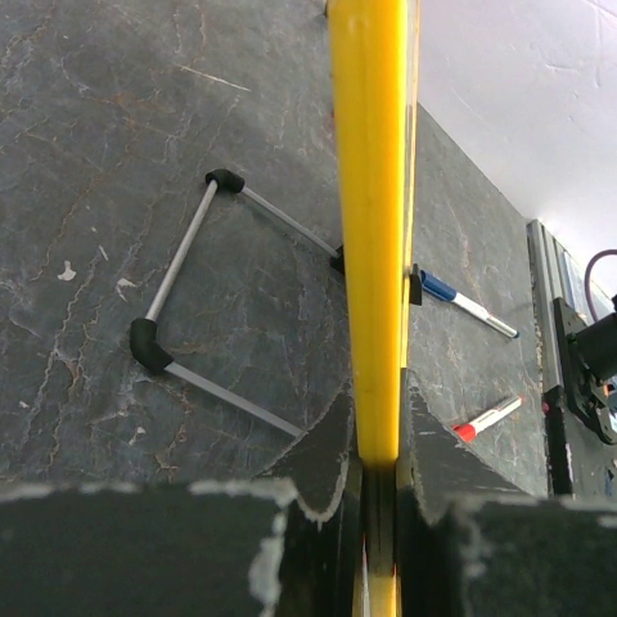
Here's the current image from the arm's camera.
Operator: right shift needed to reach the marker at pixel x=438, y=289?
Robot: yes
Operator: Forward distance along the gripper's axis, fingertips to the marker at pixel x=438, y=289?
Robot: about 23.5 centimetres
